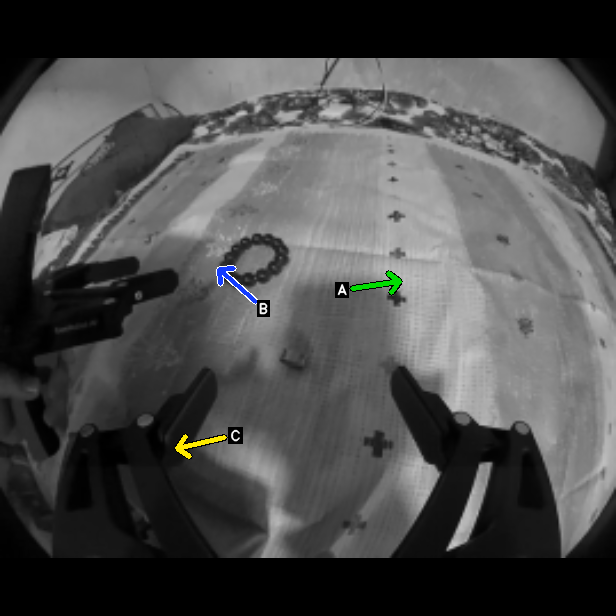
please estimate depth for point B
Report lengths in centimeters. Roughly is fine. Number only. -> 23
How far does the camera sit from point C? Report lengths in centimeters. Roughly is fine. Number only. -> 6
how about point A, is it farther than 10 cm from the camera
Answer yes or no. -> Yes
